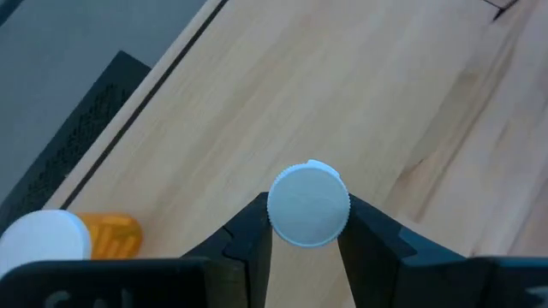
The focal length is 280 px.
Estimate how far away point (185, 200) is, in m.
0.209
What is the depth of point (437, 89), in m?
0.219
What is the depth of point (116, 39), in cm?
122.3
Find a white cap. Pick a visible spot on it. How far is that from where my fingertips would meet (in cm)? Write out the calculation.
Where the fingertips would meet: at (302, 205), depth ≈ 11.0 cm
White cap: at (309, 198), depth ≈ 8.9 cm
Forward = object depth - fingertip depth = 8.9 - 11.0 = -2.1 cm
Right of the fingertips ≈ 0.0 cm
Down from the fingertips ≈ -0.6 cm
Total distance = √(forward² + right² + down²) = √((-2.1)² + 0.0² + (-0.6)²) = 2.2 cm
